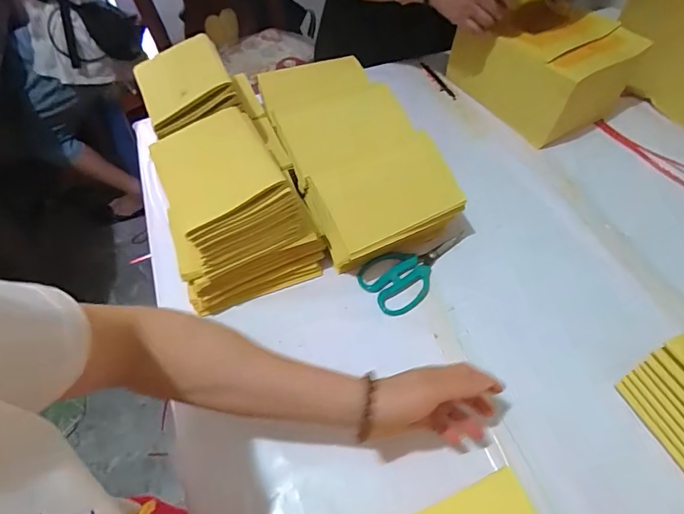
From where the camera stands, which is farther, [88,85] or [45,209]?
[45,209]

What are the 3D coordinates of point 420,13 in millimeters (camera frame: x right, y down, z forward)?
(129, -400, 728)

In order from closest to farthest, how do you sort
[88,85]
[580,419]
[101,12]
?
[580,419]
[101,12]
[88,85]

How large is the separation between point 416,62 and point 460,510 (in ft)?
2.641

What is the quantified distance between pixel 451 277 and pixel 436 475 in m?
0.237

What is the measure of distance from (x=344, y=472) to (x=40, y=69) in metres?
1.527

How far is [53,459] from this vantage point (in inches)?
8.61

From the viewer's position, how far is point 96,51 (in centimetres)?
139.9

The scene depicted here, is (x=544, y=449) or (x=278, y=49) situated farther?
(x=278, y=49)

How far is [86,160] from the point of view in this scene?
171.2 cm

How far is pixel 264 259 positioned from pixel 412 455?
0.872 ft

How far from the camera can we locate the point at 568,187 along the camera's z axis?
0.712 m

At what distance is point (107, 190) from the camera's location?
6.002ft

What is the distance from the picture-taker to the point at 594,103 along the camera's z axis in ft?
2.505

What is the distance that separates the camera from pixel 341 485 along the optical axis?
0.435 meters

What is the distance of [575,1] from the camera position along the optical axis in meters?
0.955

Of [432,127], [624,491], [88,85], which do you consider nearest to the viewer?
[624,491]

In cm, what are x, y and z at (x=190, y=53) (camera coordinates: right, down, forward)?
(-22.1, -29.6, 64.5)

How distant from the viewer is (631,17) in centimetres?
67.7

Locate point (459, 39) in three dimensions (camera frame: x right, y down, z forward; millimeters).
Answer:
(193, -357, 726)

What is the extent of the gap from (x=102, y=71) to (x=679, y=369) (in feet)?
5.413

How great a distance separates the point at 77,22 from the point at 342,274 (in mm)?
1278
